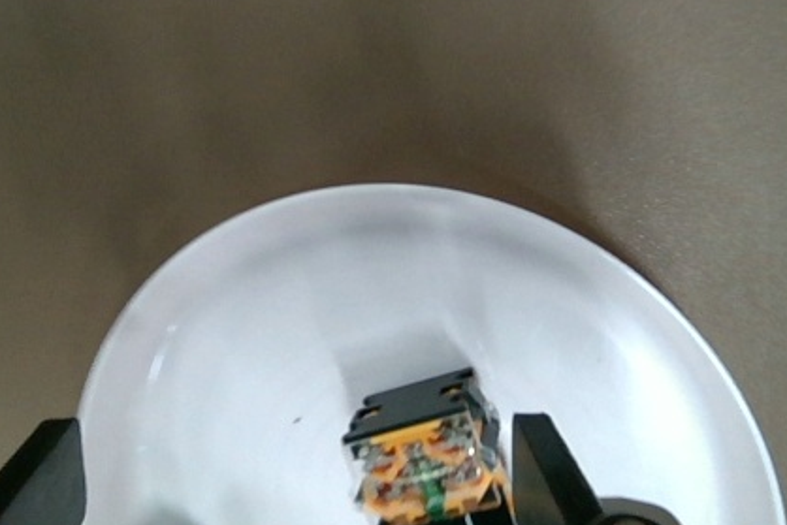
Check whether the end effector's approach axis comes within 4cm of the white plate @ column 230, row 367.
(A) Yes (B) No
A

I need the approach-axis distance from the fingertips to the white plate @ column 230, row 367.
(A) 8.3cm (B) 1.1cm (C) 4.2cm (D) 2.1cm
C

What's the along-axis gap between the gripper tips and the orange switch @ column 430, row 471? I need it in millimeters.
5mm

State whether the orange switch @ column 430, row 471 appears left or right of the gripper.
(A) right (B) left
A

